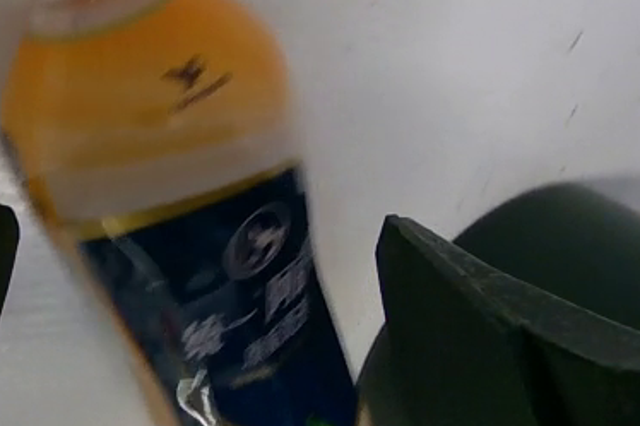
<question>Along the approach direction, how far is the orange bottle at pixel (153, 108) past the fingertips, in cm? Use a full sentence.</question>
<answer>Only counting the approach direction, the orange bottle at pixel (153, 108) is forward of the fingertip plane by 0.5 centimeters.</answer>
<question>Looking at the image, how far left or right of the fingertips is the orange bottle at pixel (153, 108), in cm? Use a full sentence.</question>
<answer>The left/right displacement of the orange bottle at pixel (153, 108) relative to the tool tip is 0.7 centimeters to the left.</answer>
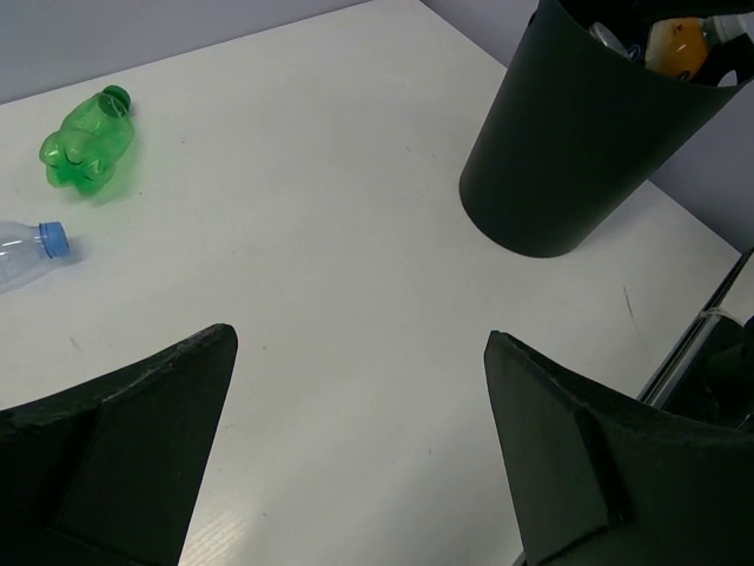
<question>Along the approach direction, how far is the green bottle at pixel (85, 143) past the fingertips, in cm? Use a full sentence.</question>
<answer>Only counting the approach direction, the green bottle at pixel (85, 143) is forward of the fingertip plane by 29.6 centimeters.</answer>
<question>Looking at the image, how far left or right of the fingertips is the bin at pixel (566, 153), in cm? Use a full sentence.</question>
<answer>The left/right displacement of the bin at pixel (566, 153) relative to the tool tip is 18.0 centimeters to the right.</answer>
